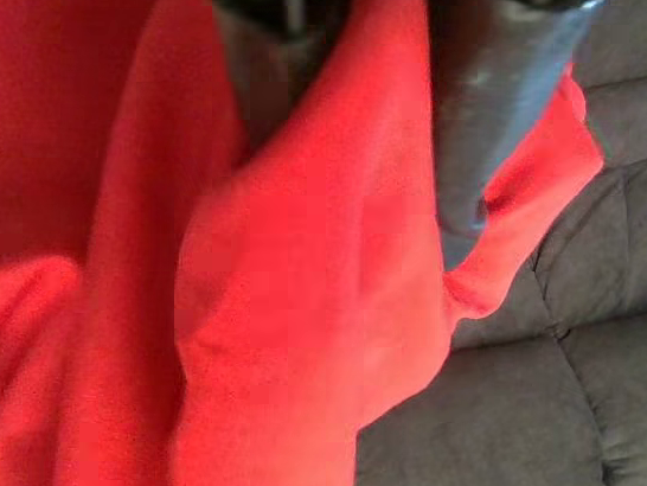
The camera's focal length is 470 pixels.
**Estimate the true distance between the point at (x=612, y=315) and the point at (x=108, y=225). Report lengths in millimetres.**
~669 mm

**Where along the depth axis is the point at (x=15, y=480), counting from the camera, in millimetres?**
~86 mm

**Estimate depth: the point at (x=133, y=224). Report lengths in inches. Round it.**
~3 in

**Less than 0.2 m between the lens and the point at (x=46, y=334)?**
yep

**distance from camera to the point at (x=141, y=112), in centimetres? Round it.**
~8 cm

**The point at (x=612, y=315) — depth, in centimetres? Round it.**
~60 cm

